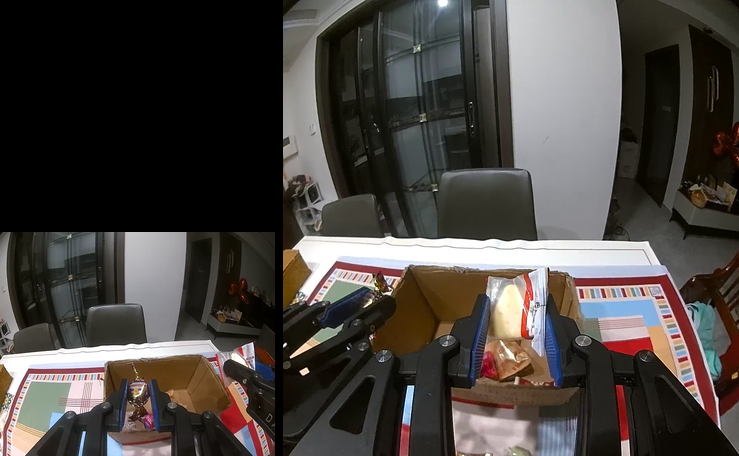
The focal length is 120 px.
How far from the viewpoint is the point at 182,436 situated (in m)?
0.046

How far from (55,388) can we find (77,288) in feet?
3.713

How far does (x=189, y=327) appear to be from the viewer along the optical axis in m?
2.351

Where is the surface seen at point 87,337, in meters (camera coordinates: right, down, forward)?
(-0.334, -0.046, 0.762)

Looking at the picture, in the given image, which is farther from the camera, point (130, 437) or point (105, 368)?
point (105, 368)

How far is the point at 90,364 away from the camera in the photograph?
450 millimetres

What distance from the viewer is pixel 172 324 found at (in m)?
1.341

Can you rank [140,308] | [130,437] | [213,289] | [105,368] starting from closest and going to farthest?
[130,437] < [105,368] < [140,308] < [213,289]

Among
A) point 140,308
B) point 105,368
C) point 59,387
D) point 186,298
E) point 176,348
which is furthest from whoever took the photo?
point 186,298

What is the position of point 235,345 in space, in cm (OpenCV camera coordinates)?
(197.3, -0.5, 185.3)

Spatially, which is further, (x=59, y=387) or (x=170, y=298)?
(x=170, y=298)

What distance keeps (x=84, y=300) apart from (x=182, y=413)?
4.593ft

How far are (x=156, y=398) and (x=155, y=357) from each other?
417 millimetres

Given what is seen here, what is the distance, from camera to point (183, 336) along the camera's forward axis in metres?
2.013

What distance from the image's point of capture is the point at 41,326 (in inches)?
21.59

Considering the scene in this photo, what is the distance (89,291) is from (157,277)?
0.725 m

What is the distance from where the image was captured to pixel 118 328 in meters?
0.763

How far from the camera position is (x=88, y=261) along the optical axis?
3.106 ft

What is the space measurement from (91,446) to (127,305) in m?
0.766

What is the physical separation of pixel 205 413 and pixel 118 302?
47.63 inches

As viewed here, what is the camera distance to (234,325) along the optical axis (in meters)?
1.787

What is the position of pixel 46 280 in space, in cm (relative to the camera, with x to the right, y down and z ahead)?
(-102.6, -74.1, 93.8)

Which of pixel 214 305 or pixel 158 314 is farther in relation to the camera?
pixel 214 305
